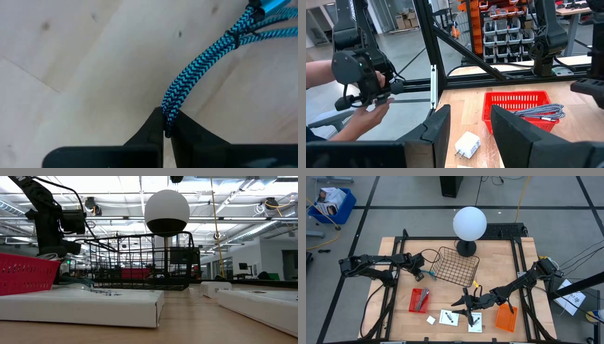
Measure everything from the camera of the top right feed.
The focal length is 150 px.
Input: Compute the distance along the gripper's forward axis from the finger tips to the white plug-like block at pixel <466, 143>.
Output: about 165 mm
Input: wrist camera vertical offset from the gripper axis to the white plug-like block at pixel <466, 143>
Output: down by 176 mm
